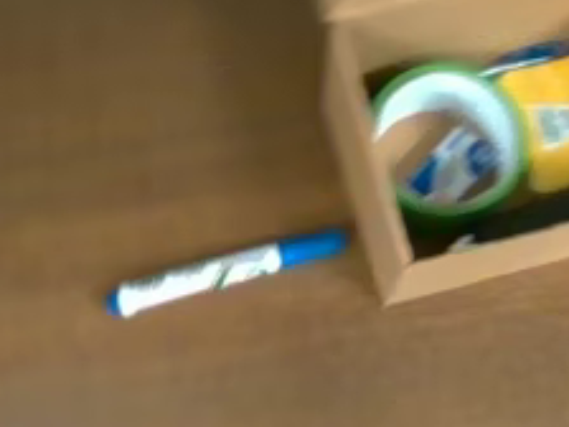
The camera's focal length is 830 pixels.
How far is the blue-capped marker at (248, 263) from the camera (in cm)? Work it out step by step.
Actual span ≈ 14.1 cm
Endpoints: (107, 305), (346, 235)
Span in the image = sqrt((346 - 107)^2 + (305 - 235)^2) = 249 px
Distance from the camera = focal length * actual span / span in the image = 830 * 14.1 / 249 = 47.0 cm
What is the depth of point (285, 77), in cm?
51.7
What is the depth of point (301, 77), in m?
0.517
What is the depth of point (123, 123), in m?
0.508
